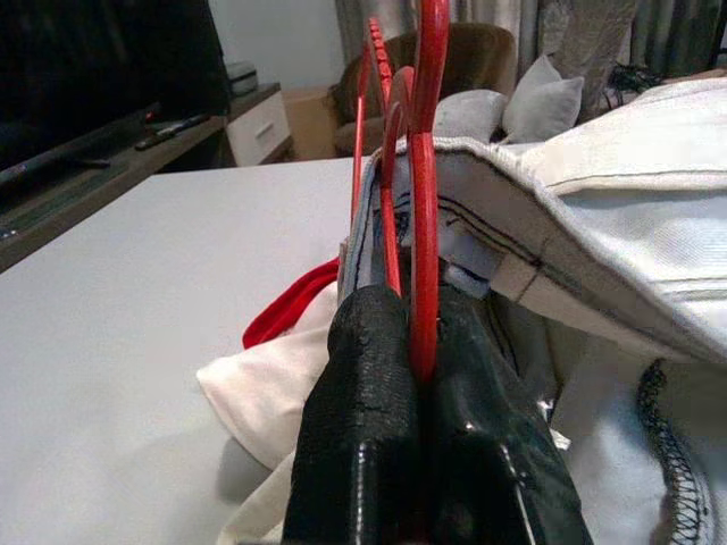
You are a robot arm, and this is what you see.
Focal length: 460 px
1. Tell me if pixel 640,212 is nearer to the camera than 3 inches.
No.
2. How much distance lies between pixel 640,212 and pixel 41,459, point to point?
14 inches.
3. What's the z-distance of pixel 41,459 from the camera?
11 inches.
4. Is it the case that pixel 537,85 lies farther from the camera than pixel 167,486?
Yes.
